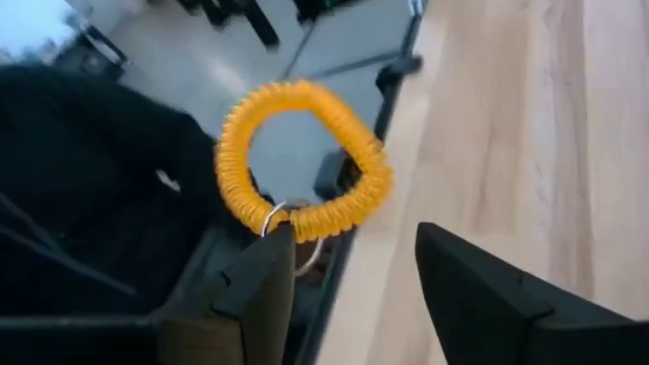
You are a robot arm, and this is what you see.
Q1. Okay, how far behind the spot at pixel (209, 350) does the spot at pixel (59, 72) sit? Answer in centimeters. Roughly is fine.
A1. 45 centimeters

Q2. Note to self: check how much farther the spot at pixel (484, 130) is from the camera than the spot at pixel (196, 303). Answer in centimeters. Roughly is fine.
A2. 28 centimeters

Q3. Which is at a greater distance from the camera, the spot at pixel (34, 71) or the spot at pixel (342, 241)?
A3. the spot at pixel (34, 71)

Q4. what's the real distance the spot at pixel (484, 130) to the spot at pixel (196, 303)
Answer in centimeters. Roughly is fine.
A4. 33 centimeters

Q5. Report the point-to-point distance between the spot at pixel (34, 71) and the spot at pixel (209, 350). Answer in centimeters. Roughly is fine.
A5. 59 centimeters

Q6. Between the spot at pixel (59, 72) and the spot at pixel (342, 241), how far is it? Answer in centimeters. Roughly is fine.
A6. 44 centimeters

